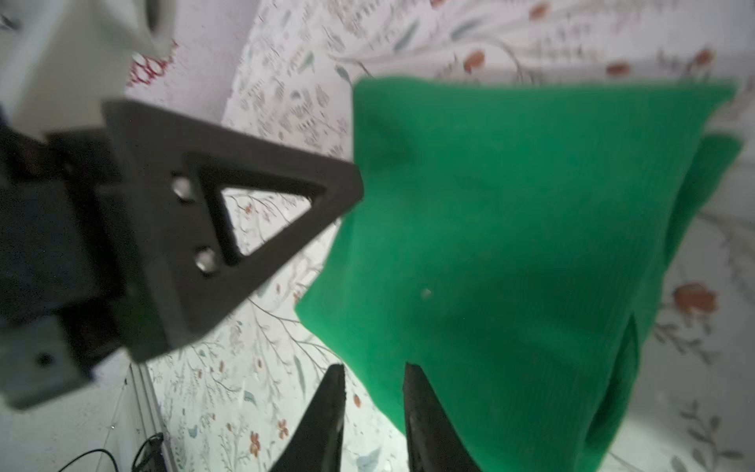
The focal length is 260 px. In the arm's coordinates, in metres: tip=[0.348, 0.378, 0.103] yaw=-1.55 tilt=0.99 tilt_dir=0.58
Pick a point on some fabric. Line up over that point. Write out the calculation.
Fabric: pixel (538, 194)
Where the gripper would land: (457, 358)
Error right in the image ~ 0.057 m
Error up in the image ~ 0.068 m
Image right, in the arm's axes = (cos(yaw), sin(yaw)) = (cos(-1.55), sin(-1.55)) = (0.021, -1.000)
Image up, in the arm's axes = (-sin(yaw), cos(yaw)) = (1.000, 0.021)
Move = error right * image right + error up * image up = 0.057 * (0.021, -1.000) + 0.068 * (1.000, 0.021) = (0.069, -0.056) m
New position = tip + move = (0.348, 0.378) + (0.069, -0.056) = (0.417, 0.322) m
Distance to move = sqrt(0.069**2 + (-0.056)**2) = 0.089 m
Lined up to begin with (within 0.02 m)? 0.089 >= 0.02, so no
